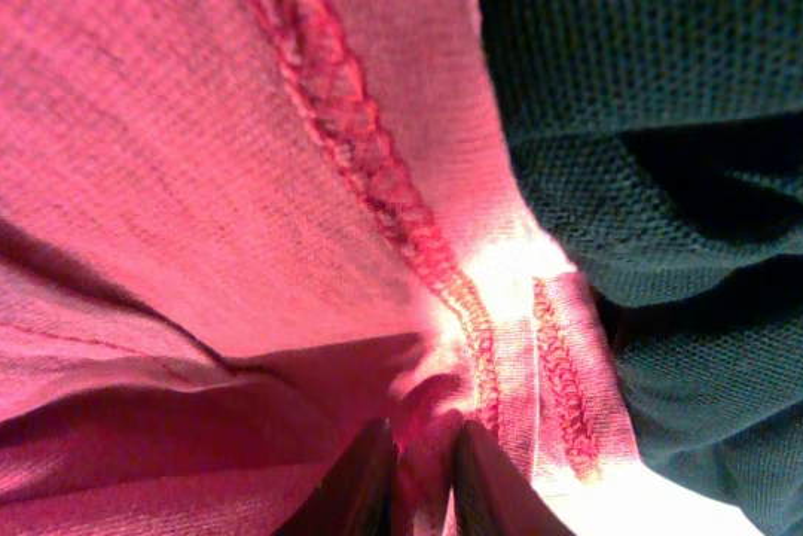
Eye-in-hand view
left or right to line up w/ the cloth seen at [259, 268]?
Answer: Left
To get the tool pointing straight at the fabric seen at [702, 113], which way do I go and by how much?
Answer: 0.024 m to the right, 0.066 m up
up or down, end-effector frame, gripper line to the cloth seen at [259, 268], how far
Answer: 0.045 m up
